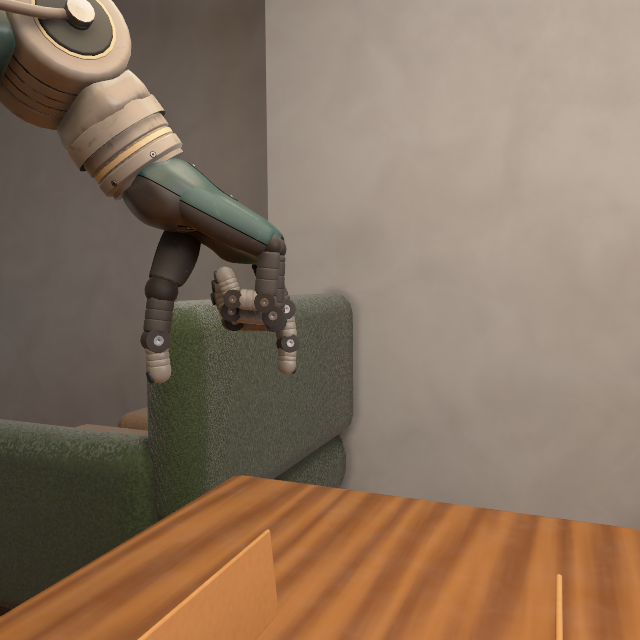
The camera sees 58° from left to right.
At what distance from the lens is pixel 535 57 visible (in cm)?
217.2

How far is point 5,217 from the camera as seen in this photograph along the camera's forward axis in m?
4.295

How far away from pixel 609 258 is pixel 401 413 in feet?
3.298

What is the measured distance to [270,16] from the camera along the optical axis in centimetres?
257.2

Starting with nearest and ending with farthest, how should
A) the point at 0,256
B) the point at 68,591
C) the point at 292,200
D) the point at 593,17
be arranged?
1. the point at 68,591
2. the point at 593,17
3. the point at 292,200
4. the point at 0,256

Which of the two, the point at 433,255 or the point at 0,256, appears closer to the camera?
the point at 433,255

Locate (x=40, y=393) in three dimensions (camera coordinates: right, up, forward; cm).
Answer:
(-206.3, -54.2, 427.0)

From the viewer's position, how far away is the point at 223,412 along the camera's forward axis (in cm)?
154.9

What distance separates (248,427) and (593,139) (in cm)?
161.0

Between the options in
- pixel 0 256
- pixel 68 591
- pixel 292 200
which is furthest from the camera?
pixel 0 256

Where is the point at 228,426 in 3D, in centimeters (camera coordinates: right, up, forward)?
(-24.9, -29.0, 157.4)

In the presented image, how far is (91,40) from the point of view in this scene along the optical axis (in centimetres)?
32.8

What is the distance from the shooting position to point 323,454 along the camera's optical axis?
2.363m

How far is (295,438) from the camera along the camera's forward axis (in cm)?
198.0

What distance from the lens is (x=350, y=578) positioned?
0.624 meters

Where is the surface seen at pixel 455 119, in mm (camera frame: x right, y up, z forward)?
(538, 796, 2296)

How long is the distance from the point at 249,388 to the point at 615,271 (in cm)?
140.7

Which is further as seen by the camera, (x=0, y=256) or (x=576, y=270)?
(x=0, y=256)

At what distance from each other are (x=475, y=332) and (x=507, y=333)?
0.401 feet

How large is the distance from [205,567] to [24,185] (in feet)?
14.023

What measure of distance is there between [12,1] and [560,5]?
233.2 cm

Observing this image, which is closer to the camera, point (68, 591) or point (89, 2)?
point (89, 2)

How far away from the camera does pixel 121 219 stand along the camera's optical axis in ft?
12.755
